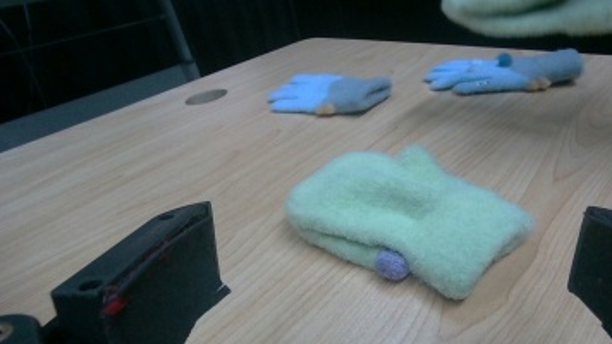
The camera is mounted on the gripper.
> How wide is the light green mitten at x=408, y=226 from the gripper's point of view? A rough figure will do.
10 cm.
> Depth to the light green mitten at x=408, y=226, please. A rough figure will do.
17 cm.
